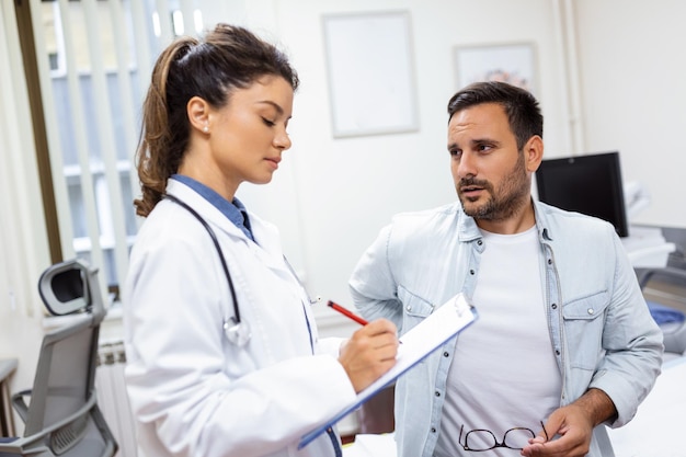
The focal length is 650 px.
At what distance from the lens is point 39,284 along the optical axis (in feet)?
6.67

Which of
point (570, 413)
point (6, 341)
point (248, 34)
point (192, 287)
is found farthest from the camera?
point (6, 341)

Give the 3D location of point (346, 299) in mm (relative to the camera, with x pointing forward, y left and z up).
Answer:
(3137, -18, -342)

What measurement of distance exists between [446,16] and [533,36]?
456mm

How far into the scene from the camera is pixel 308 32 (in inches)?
118

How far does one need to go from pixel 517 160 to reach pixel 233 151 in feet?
2.32

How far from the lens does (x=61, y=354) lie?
2041 millimetres

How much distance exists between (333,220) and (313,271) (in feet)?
0.84

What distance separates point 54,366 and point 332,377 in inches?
58.8

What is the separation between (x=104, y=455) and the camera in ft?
7.11

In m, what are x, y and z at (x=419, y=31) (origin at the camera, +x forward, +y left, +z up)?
(3.10, -0.36, 0.94)

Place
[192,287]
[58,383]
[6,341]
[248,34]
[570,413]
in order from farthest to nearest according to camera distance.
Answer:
[6,341]
[58,383]
[570,413]
[248,34]
[192,287]

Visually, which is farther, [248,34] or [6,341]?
[6,341]

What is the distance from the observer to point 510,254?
4.41ft

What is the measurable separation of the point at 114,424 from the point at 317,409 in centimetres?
245

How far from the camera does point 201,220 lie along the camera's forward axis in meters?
0.87

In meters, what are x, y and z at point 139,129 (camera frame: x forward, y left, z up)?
(1.02, 0.32, 0.15)

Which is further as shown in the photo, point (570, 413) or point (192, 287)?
point (570, 413)

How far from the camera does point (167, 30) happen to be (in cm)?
284

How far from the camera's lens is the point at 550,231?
1334 mm

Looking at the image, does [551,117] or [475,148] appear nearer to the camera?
[475,148]

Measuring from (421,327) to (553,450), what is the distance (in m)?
0.38

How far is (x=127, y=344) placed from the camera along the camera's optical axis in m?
0.84
